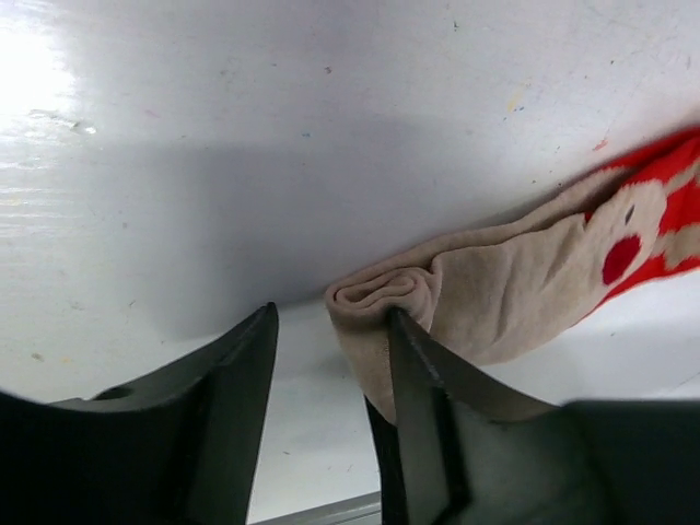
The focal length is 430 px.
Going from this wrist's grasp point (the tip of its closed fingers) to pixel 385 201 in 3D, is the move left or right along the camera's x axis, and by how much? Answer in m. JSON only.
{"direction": "right", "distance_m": 0.018}

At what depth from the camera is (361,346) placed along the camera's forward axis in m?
0.156

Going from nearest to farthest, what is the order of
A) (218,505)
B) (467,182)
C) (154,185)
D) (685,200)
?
(218,505) → (154,185) → (467,182) → (685,200)

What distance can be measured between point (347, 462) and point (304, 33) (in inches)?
8.83

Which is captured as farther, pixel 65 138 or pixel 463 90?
pixel 463 90

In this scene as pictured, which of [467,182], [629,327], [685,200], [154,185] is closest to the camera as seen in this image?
[154,185]

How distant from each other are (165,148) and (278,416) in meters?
0.133

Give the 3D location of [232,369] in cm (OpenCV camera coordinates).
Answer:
(-2.6, 2.3, 9.5)

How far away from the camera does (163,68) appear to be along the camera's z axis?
0.309ft

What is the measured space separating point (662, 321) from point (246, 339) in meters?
0.276

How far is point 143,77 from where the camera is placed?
9.4 centimetres

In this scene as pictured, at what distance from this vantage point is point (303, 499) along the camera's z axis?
26.0 centimetres

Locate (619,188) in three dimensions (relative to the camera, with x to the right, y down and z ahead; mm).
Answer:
(105, -30, 164)

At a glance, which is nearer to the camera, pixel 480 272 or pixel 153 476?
pixel 153 476

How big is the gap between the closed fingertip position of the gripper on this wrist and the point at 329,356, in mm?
36

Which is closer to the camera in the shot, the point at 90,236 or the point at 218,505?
the point at 218,505

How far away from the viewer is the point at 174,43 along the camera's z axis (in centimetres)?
9.2

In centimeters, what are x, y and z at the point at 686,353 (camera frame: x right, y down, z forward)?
(25.6, 6.7, 32.0)

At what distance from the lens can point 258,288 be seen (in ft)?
0.470

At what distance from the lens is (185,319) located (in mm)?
141

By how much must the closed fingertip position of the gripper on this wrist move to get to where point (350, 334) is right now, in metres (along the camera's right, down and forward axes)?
(0.007, 0.007, 0.005)

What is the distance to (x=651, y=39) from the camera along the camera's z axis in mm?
132

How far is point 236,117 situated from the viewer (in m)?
0.106

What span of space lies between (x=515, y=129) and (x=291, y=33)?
78 millimetres

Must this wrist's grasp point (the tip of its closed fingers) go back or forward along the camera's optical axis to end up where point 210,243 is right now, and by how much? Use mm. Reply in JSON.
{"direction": "back", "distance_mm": 23}

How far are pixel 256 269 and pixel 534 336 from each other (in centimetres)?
13.3

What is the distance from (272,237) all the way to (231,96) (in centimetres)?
4.4
